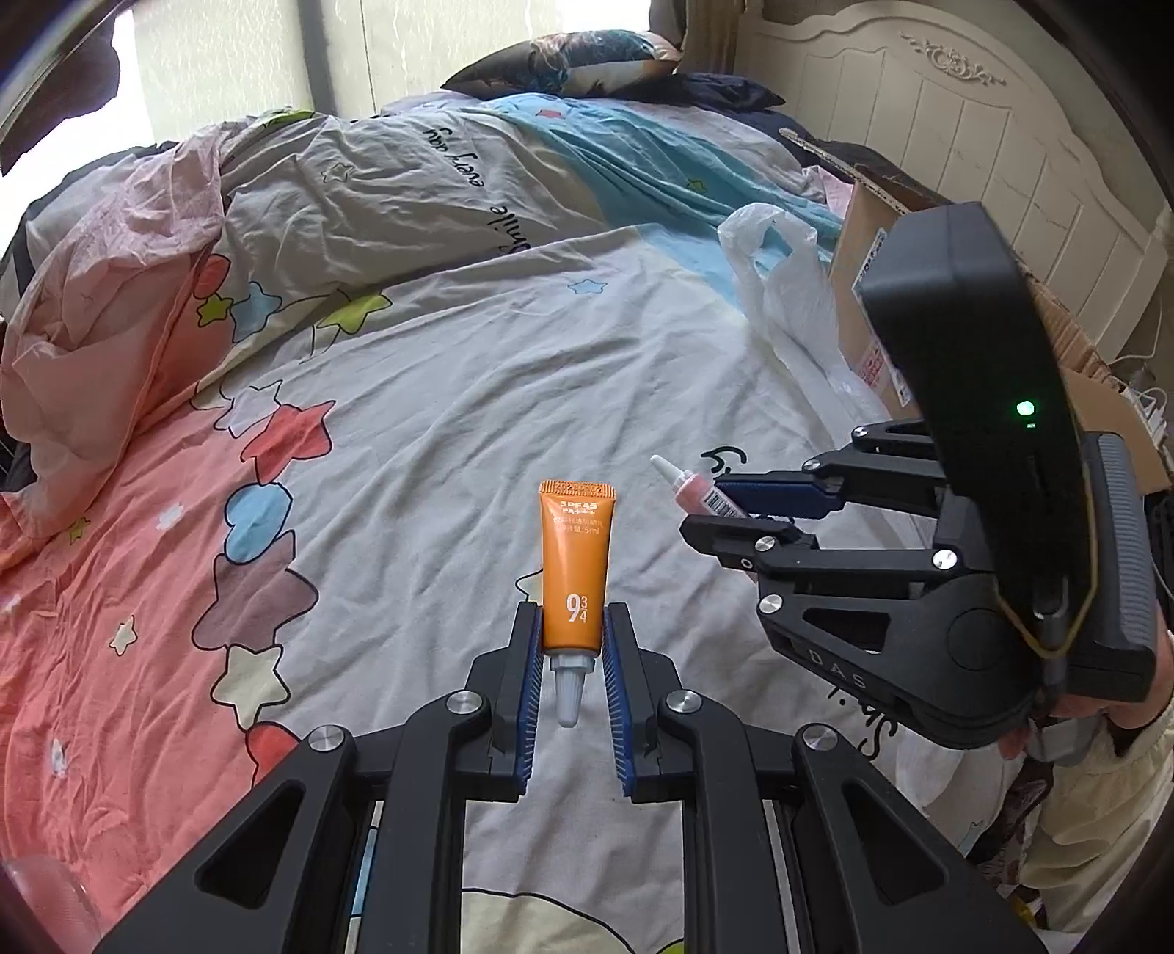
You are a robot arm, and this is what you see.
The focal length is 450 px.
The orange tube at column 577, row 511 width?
1.8 cm

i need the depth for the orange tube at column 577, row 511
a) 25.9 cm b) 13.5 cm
b

